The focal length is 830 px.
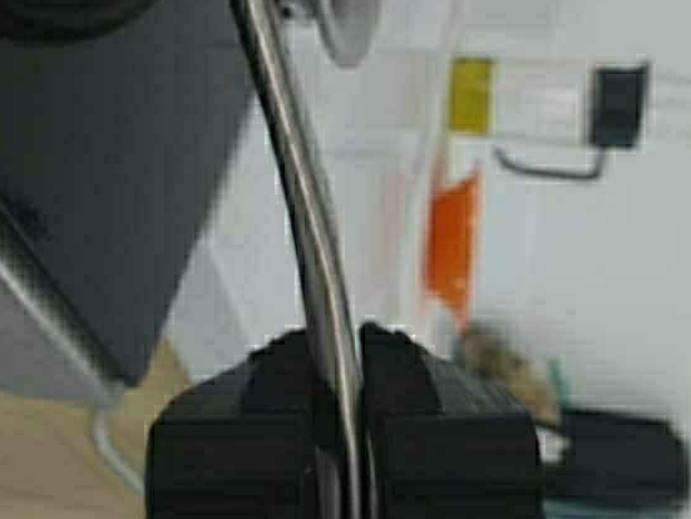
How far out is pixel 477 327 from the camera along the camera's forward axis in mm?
1225

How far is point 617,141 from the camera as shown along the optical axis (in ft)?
2.45

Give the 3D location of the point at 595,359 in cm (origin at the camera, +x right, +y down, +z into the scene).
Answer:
(37.4, 14.9, 124.5)

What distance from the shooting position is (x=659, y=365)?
1.25 metres

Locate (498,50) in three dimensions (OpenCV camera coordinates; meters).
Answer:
(0.145, -0.198, 0.806)

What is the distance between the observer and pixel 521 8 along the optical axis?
0.74 meters

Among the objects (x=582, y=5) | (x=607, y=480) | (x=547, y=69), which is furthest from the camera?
(x=607, y=480)

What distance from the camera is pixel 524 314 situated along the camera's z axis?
1.17 metres

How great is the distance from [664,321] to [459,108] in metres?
0.61

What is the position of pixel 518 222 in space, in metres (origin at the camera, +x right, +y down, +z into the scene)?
(0.218, -0.047, 1.059)

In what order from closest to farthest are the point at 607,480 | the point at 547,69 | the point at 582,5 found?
the point at 547,69 → the point at 582,5 → the point at 607,480

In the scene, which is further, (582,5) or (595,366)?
(595,366)

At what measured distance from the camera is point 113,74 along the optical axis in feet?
0.86

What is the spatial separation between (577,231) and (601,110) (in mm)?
414

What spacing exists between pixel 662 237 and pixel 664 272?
0.07 metres

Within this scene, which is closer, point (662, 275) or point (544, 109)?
point (544, 109)

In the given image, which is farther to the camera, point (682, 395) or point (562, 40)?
point (682, 395)

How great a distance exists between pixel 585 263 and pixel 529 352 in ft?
0.51

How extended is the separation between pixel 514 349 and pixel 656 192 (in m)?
0.29

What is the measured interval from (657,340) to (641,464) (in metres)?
0.21

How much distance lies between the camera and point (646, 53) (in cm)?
97.3

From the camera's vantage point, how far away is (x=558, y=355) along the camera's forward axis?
1.16 metres

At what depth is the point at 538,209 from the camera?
106.5 centimetres
